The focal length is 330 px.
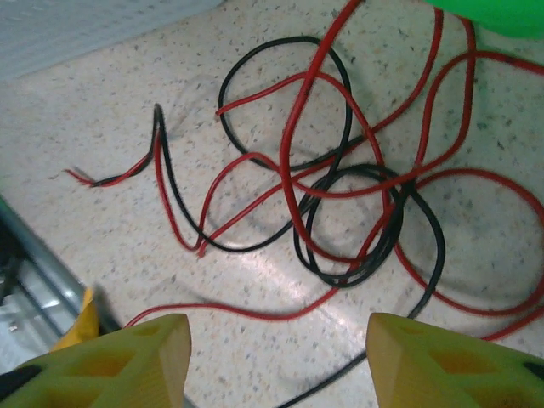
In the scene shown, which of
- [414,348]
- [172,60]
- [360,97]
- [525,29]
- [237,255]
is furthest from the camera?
[172,60]

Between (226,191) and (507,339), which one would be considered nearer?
(507,339)

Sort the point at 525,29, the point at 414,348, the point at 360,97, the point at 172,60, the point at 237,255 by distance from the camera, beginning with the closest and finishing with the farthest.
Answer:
the point at 414,348 < the point at 525,29 < the point at 360,97 < the point at 237,255 < the point at 172,60

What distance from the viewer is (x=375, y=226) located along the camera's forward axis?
0.167 meters

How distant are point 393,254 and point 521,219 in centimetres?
5.5

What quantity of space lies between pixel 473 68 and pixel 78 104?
0.954 feet

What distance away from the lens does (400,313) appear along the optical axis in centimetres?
16.3

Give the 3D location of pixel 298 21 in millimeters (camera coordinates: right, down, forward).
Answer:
(15, -107, 190)

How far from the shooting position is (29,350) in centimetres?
30.8

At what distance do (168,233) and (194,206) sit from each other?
0.096 ft

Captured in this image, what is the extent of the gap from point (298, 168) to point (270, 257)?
0.055 metres

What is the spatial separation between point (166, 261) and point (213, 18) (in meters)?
0.167

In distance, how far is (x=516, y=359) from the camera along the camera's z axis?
0.212 feet

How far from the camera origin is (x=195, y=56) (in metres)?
0.225

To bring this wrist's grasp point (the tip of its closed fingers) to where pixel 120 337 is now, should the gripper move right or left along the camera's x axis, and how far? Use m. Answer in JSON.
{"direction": "left", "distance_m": 0.037}

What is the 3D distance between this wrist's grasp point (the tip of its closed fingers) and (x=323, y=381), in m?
0.108

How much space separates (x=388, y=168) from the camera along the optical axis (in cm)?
16.5

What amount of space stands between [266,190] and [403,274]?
0.088 meters

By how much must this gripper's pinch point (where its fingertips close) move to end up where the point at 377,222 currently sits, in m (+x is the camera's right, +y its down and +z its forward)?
(0.051, -0.027, 0.073)

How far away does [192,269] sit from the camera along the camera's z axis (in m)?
0.223

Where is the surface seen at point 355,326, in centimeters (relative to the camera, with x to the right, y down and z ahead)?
(4.3, 6.2, 17.3)

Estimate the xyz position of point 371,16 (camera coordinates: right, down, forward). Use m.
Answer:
(0.051, -0.099, 0.172)

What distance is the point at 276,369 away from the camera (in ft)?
0.634

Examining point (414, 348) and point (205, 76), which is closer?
point (414, 348)

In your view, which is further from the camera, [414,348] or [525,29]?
[525,29]

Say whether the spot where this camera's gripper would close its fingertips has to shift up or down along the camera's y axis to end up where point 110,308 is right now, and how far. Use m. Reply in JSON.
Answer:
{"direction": "down", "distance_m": 0.045}

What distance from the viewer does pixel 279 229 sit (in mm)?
194
